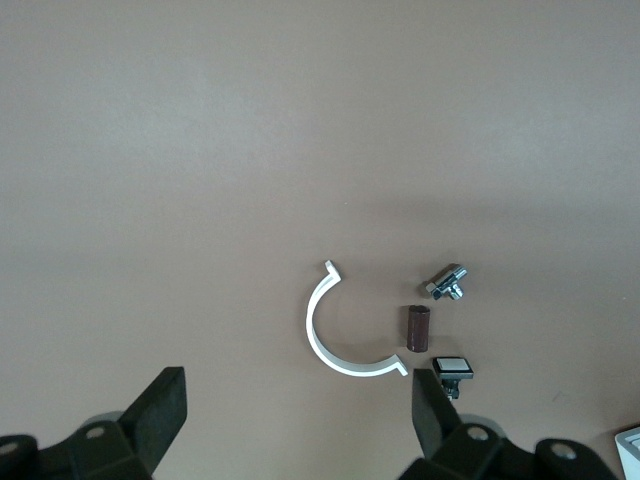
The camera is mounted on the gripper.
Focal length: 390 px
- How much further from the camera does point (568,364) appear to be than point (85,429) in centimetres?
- 47.2 cm
